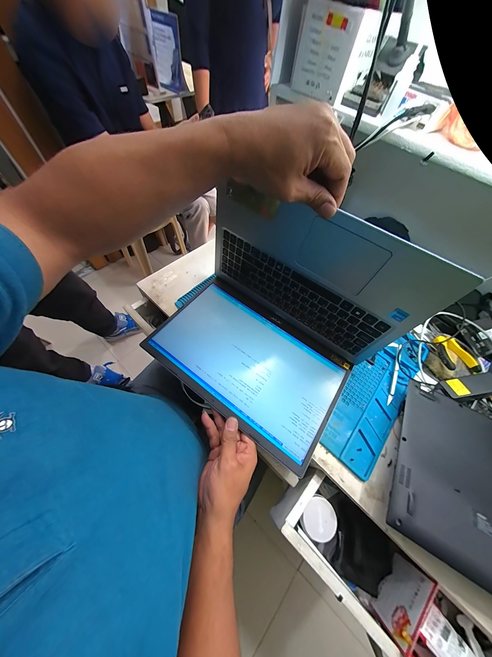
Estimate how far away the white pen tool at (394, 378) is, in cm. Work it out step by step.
Edge pixels: (401, 344), (389, 404)
Physical span across the view ≈ 12.1 cm
Span in the image = sqrt((401 - 389)^2 + (404 - 344)^2) = 61 px
Focal length ≈ 210 px
Depth = focal length * physical span / span in the image = 210 * 12.1 / 61 = 41.7 cm
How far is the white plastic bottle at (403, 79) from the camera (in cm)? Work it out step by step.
Edge pixels: (419, 44), (385, 122)
Physical span across the view ≈ 13.2 cm
Span in the image = sqrt((419 - 385)^2 + (122 - 44)^2) = 85 px
Depth = focal length * physical span / span in the image = 210 * 13.2 / 85 = 32.6 cm
